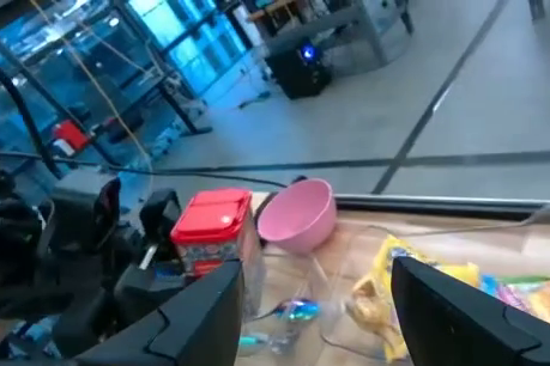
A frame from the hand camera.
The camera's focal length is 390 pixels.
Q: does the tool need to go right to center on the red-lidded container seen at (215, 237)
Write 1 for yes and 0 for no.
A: 0
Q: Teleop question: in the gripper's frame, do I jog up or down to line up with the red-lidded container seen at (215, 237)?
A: down
